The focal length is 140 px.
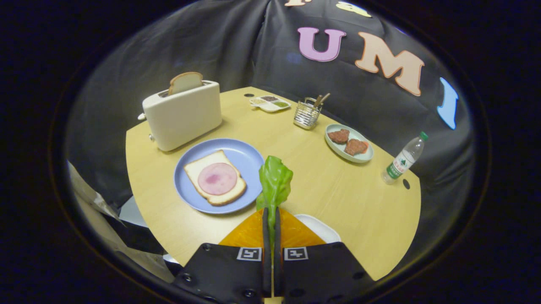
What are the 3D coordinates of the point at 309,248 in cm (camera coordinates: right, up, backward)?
(2.1, -6.4, -6.4)

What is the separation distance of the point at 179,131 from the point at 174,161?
9.2 cm

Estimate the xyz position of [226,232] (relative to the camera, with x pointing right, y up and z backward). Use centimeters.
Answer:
(-8.9, -16.2, -21.2)

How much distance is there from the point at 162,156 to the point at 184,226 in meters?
0.24

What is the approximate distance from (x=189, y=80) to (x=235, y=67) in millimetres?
674

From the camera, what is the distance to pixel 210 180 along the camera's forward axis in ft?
0.83

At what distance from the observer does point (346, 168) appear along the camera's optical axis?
385 mm

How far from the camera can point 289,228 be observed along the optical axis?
100mm

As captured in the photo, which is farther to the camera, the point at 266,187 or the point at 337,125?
the point at 337,125

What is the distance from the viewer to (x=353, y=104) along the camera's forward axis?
0.59 m

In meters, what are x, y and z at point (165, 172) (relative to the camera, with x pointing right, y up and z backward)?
(-0.276, -0.045, -0.271)

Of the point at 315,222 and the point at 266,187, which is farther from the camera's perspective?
the point at 315,222

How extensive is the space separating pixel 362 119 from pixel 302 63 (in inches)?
19.54

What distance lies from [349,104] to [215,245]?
2.604ft

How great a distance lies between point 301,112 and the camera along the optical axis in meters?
0.47

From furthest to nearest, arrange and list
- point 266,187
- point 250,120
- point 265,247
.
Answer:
point 250,120, point 266,187, point 265,247

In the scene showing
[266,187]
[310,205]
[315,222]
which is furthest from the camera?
[310,205]

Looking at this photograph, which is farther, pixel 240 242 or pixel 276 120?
pixel 276 120

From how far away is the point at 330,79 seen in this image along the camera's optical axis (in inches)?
22.97

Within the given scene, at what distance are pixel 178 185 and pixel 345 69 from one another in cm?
84.1

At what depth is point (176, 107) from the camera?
0.25 m

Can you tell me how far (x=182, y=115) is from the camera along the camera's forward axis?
0.28 m

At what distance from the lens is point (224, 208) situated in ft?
0.76
